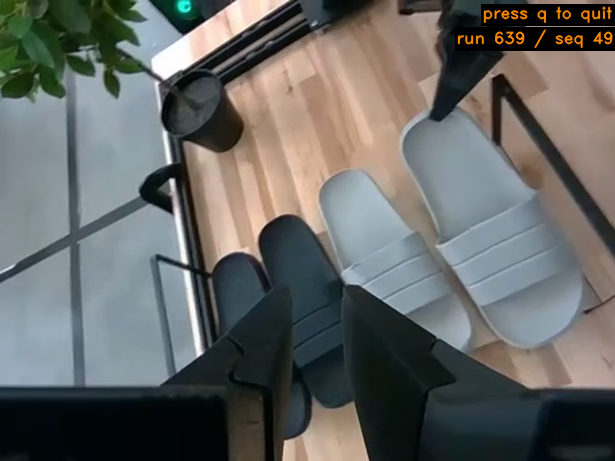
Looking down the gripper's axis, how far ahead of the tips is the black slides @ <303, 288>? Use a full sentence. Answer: Depth-wise, along the approach, the black slides @ <303, 288> lies in front of the fingers by 36 centimeters.
